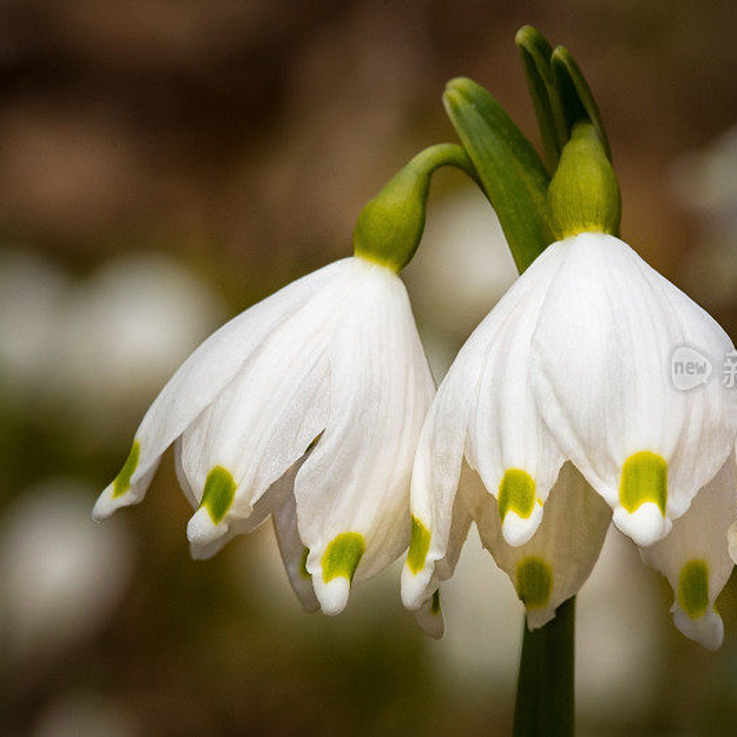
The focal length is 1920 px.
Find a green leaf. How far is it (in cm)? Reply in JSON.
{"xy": [504, 168], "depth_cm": 12.7}
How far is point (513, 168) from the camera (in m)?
0.13
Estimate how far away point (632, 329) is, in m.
0.12
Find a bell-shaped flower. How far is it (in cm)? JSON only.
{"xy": [585, 421], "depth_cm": 11.2}
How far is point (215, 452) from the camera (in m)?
0.12
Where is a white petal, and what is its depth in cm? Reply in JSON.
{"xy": [484, 445], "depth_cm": 11.4}
